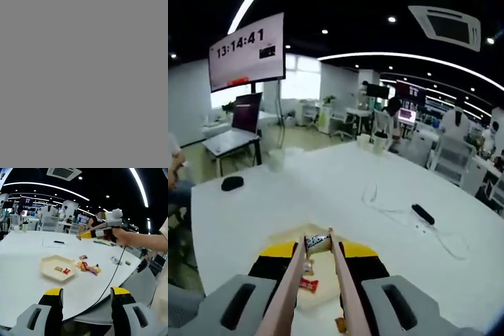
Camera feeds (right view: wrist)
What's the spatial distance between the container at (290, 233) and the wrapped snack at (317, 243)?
About 0.26 m
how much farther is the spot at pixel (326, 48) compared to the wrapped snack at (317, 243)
About 3.46 m
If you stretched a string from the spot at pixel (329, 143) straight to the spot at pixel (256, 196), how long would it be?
About 3.01 m
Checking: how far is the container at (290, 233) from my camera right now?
About 0.33 m
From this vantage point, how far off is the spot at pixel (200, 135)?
About 2.78 m
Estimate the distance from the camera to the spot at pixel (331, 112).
About 3.67 m
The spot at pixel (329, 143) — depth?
About 3.40 m
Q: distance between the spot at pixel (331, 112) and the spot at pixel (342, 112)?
About 0.29 m
